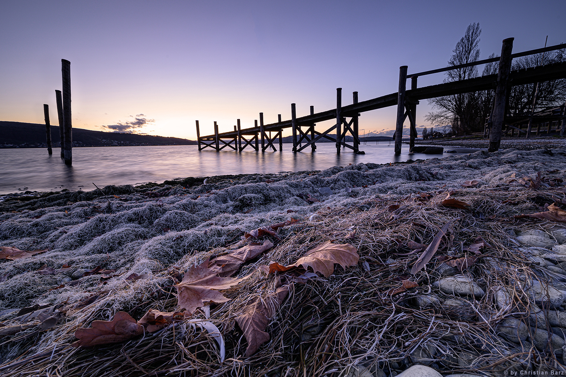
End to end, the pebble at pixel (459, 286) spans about 8.4 cm.
